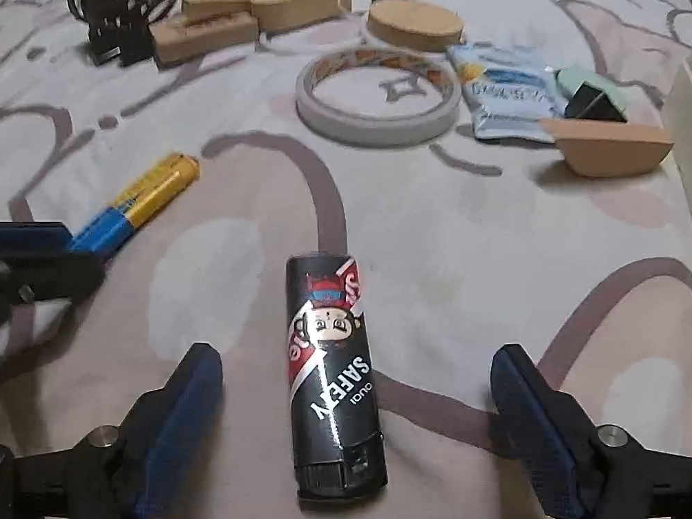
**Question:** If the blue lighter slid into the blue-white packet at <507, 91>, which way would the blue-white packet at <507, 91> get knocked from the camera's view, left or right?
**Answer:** Right.

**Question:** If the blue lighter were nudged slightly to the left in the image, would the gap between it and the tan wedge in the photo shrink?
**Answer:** No.

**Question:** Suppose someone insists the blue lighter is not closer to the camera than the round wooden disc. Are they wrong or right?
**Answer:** Wrong.

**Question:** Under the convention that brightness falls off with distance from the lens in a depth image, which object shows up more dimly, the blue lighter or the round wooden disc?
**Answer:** The round wooden disc.

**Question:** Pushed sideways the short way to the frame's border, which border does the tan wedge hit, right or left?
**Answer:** Right.

